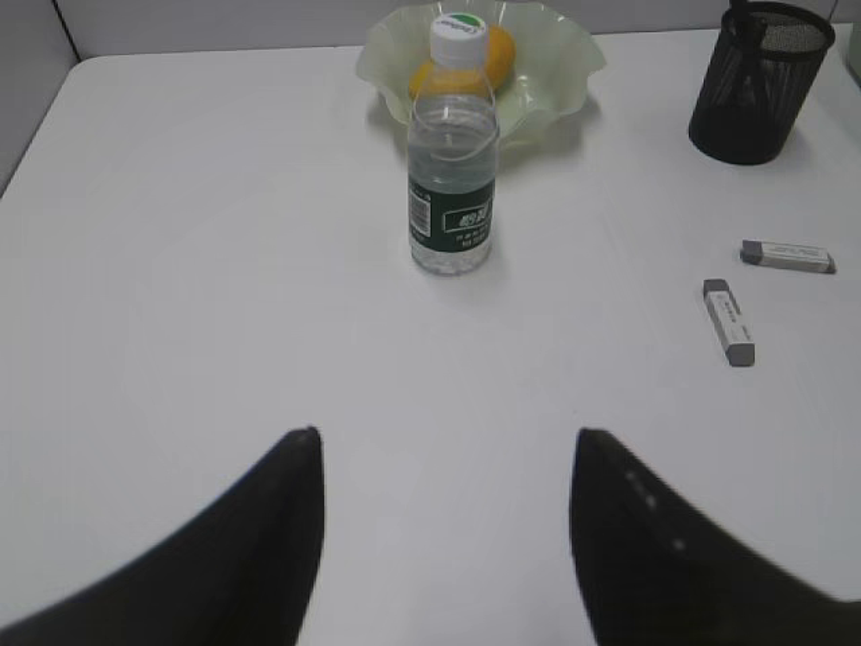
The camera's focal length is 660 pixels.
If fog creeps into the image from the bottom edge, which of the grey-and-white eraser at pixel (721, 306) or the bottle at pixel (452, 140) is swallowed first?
the grey-and-white eraser
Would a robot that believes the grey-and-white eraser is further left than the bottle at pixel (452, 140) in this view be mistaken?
yes
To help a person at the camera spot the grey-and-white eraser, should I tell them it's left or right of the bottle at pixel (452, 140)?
right
